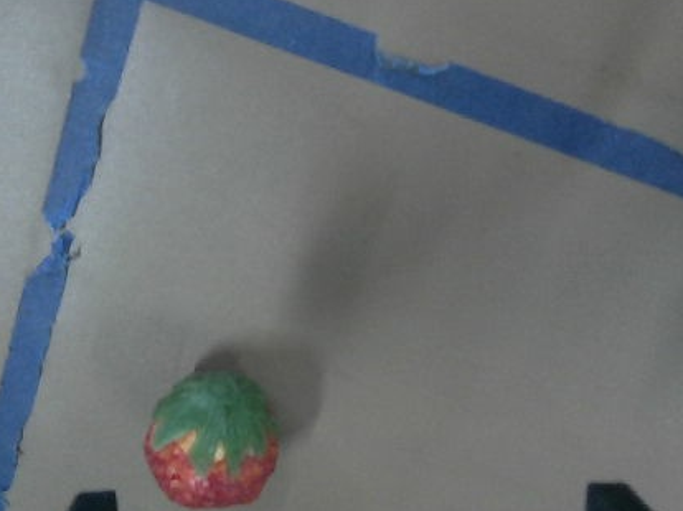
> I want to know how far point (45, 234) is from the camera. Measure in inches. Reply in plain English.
The camera sees point (45, 234) at a depth of 7.1 inches.
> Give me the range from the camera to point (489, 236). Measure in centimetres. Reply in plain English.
Looking through the camera, point (489, 236) is about 17.7 centimetres away.
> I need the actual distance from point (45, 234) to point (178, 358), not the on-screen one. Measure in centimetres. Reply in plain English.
Point (45, 234) and point (178, 358) sit about 4.5 centimetres from each other.
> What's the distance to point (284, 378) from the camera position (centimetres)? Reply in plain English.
Point (284, 378) has a depth from the camera of 19.4 centimetres.
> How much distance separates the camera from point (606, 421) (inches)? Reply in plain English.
From where the picture was taken, point (606, 421) is about 7.7 inches away.
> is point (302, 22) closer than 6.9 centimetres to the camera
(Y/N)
N
